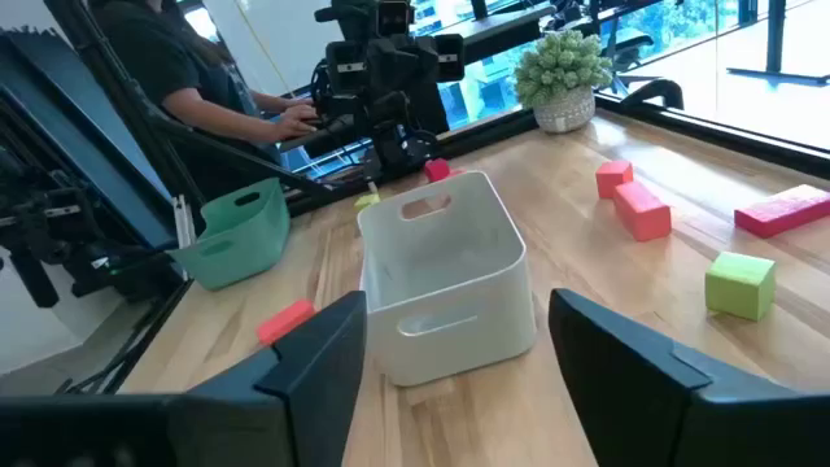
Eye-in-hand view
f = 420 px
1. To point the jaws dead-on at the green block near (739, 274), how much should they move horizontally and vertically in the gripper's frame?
Move 0.193 metres right and 0.062 metres down.
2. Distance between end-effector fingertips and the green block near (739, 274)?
Close to 0.250 metres.
